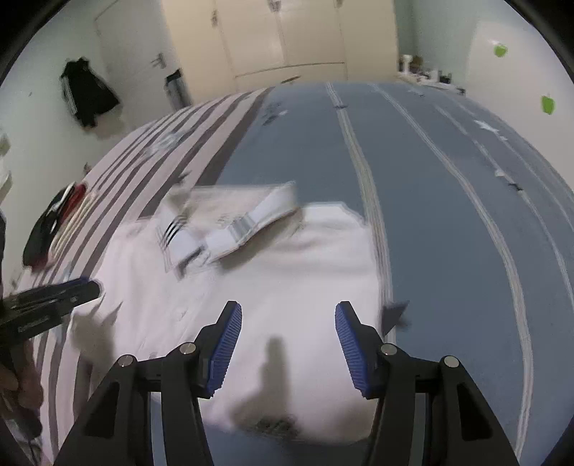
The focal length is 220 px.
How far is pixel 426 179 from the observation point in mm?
264

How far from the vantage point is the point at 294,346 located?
15.7 centimetres

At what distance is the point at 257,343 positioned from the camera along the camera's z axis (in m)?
0.16

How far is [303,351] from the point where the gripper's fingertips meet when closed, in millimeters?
49

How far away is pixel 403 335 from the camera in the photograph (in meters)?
0.15

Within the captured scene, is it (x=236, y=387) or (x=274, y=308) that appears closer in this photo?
(x=236, y=387)

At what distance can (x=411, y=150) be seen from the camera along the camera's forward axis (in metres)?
0.31

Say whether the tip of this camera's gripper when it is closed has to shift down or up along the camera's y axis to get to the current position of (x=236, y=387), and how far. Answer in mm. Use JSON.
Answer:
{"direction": "down", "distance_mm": 70}

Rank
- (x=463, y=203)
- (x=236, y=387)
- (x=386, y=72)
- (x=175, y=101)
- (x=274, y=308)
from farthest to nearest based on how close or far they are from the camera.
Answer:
1. (x=175, y=101)
2. (x=386, y=72)
3. (x=463, y=203)
4. (x=274, y=308)
5. (x=236, y=387)

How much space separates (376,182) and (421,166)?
9.9 cm

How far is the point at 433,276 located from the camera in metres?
0.18

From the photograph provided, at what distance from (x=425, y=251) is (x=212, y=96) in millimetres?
1795

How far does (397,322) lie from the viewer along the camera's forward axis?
0.518 feet

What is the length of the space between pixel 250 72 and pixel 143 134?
94.4 centimetres

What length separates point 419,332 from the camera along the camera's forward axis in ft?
0.49

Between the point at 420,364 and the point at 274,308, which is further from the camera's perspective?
the point at 274,308

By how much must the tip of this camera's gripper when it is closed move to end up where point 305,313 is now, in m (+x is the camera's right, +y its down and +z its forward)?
(0.012, 0.016, 0.042)

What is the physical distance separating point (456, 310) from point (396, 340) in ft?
0.23

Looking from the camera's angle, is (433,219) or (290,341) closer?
(290,341)

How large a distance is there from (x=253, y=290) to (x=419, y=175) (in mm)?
277

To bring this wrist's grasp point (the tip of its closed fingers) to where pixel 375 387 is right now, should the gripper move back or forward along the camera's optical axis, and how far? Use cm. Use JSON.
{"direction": "back", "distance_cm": 7.3}

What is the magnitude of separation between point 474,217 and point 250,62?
1.66m

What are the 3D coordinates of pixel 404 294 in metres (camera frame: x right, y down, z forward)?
(0.101, 0.041, 0.172)

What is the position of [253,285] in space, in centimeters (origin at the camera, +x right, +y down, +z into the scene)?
(-3.2, 3.4, 19.4)

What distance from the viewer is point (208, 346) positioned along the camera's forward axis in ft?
0.24

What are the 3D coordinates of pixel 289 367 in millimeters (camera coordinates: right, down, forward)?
(1, 89, 148)

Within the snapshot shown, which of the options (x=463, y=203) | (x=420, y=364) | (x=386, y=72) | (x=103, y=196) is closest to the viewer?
(x=420, y=364)
